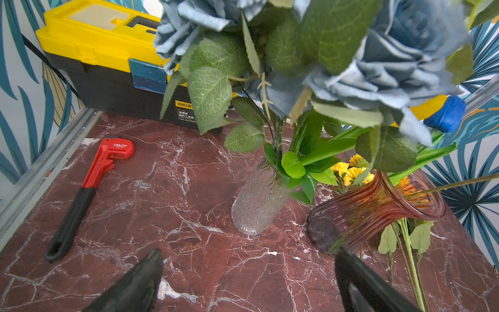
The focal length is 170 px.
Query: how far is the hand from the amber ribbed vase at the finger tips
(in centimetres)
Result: 27.4
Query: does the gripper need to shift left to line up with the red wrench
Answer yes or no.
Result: yes
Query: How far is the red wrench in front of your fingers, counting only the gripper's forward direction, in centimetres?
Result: 23.2
